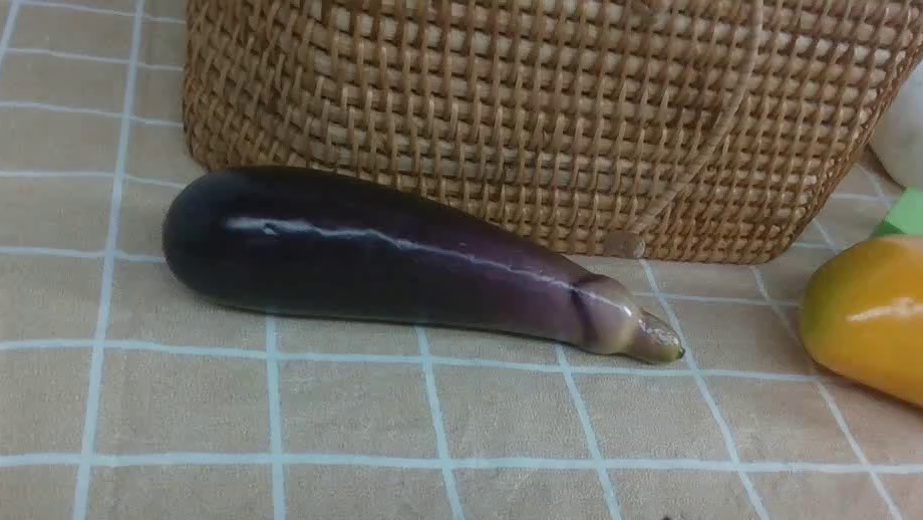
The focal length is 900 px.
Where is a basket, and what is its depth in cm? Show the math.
Pixel: (639, 128)
Edge pixels: (185, 131), (870, 131)
Apparent size = 870 - 185 = 685 px
Physical size ≈ 23.9 cm
Depth = focal length * physical size / apparent size = 900 * 23.9 / 685 = 31.4 cm
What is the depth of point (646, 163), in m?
0.307
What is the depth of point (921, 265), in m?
0.303
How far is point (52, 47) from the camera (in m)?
0.356
